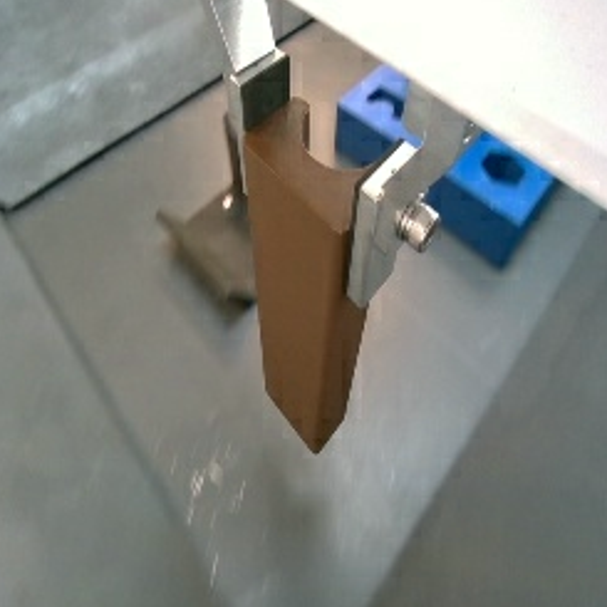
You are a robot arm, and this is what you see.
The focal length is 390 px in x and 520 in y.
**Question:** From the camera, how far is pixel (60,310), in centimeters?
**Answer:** 38.7 cm

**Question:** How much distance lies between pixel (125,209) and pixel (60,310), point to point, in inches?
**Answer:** 4.7 in

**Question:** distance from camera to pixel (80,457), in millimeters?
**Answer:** 275 mm

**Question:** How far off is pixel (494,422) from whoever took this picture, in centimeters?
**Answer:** 30.4 cm

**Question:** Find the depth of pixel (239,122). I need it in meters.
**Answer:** 0.134 m

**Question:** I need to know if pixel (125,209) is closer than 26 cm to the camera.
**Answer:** no

